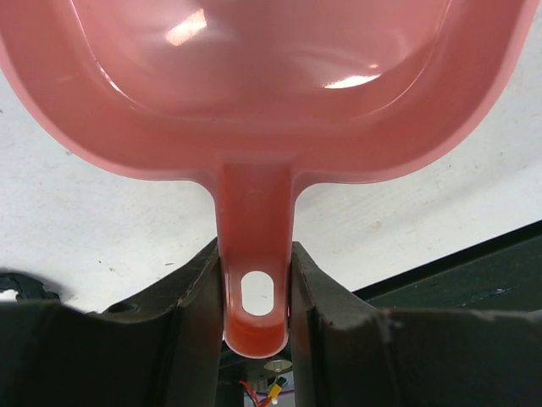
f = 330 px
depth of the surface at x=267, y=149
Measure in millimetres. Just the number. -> 113
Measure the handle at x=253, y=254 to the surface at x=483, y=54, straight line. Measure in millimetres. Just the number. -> 93
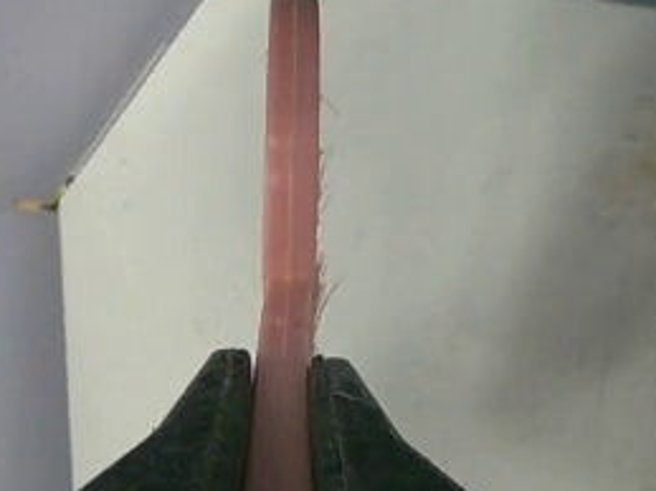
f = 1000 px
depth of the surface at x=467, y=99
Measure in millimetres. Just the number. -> 374
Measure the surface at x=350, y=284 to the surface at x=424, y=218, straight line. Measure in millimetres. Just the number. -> 52
